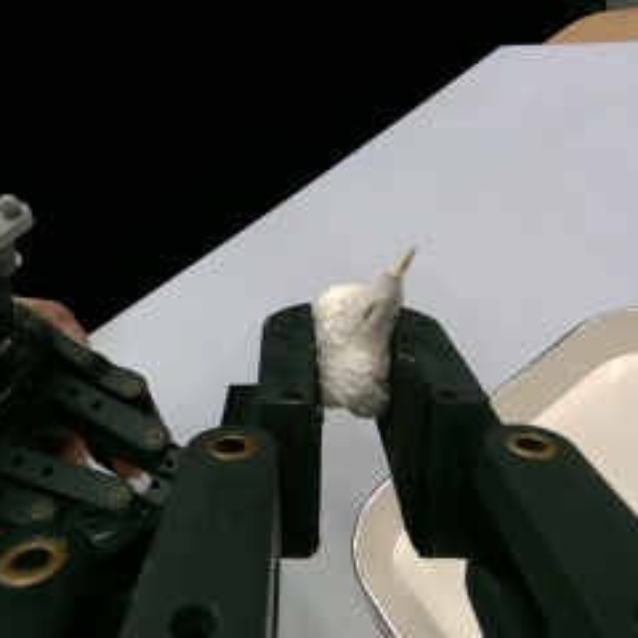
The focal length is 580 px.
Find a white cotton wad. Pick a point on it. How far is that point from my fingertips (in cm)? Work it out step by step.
Where the fingertips would meet: at (342, 352), depth ≈ 11.2 cm
White cotton wad: at (354, 309), depth ≈ 9.7 cm
Ahead = object depth − fingertip depth = 9.7 − 11.2 = -1.5 cm
Right of the fingertips ≈ 0.1 cm
Down from the fingertips ≈ -0.8 cm
Straight-line distance = √(ahead² + right² + down²) = √((-1.5)² + 0.1² + (-0.8)²) = 1.7 cm
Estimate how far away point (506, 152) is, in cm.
39.1
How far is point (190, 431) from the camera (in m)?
0.329
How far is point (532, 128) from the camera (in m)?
0.399
